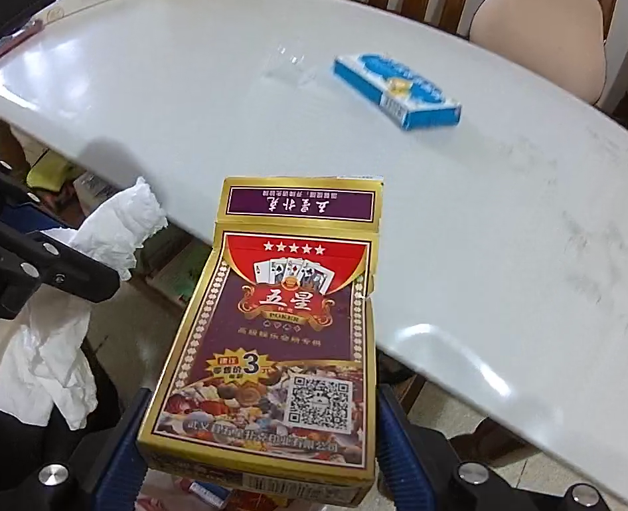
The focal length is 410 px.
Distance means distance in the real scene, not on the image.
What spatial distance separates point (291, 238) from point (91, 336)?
720mm

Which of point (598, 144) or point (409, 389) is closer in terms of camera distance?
point (598, 144)

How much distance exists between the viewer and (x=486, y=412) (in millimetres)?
182

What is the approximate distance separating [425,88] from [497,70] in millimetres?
197

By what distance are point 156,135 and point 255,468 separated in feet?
0.844

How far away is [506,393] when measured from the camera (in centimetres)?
18.6

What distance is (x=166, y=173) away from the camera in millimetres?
254

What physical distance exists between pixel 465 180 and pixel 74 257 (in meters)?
0.253

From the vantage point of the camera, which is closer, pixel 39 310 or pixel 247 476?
pixel 247 476

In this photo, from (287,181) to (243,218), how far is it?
21 mm

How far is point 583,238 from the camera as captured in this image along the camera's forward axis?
263 mm

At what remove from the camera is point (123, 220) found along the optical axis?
6.44 inches

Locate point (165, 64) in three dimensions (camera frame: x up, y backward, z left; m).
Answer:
(0.191, -0.352, 0.139)

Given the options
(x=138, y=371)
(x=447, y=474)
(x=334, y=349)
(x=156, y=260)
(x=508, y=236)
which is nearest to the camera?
(x=447, y=474)

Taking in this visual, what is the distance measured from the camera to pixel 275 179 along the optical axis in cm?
15.1

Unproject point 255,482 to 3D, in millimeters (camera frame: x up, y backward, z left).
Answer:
(-59, -94, 14)

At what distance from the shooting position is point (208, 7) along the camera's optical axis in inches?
18.51

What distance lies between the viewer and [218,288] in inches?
5.32

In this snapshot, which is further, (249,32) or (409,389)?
(409,389)

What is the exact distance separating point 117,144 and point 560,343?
1.067ft

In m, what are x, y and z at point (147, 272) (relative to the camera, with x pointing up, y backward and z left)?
(-0.022, -0.579, 0.250)

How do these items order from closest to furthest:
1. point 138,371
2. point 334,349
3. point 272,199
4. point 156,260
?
point 334,349, point 272,199, point 156,260, point 138,371

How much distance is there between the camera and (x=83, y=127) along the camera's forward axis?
11.22 inches
